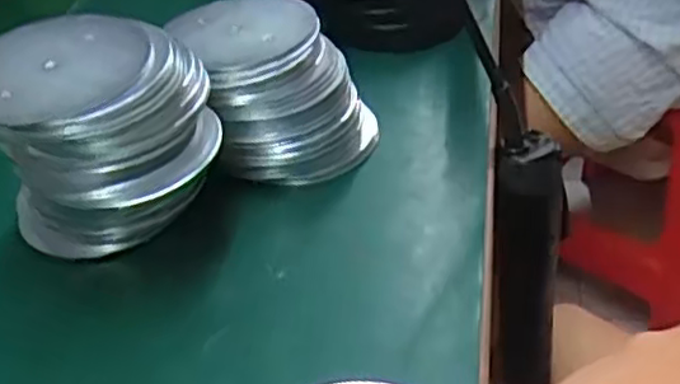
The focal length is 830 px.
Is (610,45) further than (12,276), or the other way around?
(610,45)

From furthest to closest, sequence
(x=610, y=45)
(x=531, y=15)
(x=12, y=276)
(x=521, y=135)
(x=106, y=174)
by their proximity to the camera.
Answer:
(x=531, y=15)
(x=610, y=45)
(x=521, y=135)
(x=12, y=276)
(x=106, y=174)

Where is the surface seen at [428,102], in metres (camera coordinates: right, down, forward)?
(0.057, -0.057, 0.528)

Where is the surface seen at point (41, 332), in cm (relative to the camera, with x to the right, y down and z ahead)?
(-14.3, 6.7, 39.3)

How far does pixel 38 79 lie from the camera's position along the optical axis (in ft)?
1.251

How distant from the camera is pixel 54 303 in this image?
1.339 feet

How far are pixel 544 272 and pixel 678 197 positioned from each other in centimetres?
89.0

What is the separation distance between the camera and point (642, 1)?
95.9 cm

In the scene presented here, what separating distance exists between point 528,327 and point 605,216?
0.862m

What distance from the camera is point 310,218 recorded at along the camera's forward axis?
0.443 metres

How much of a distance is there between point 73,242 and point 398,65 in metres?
0.249

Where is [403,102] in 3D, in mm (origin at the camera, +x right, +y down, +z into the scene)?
(41, -57, 530)

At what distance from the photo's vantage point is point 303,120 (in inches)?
17.88

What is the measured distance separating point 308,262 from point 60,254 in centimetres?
13.2

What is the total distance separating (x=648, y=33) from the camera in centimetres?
95.8

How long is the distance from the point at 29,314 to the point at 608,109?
790 mm

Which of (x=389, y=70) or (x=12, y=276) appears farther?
(x=389, y=70)

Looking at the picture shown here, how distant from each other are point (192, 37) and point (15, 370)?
0.199 metres

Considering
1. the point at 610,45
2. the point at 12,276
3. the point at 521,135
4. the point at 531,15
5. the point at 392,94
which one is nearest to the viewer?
the point at 12,276

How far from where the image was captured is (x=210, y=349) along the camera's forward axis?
37.9 centimetres

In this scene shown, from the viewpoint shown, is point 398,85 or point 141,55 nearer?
point 141,55

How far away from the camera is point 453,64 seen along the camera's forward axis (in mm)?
555

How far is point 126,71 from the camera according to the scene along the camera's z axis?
0.384 m
